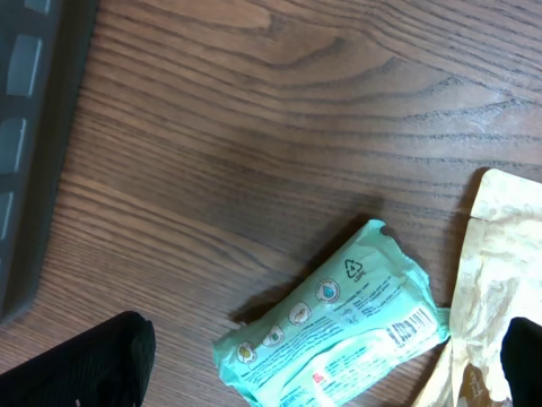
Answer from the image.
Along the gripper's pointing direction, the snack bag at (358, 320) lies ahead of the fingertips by 7.5 cm.
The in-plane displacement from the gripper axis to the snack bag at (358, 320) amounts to 1.9 cm to the right and 6.7 cm down.
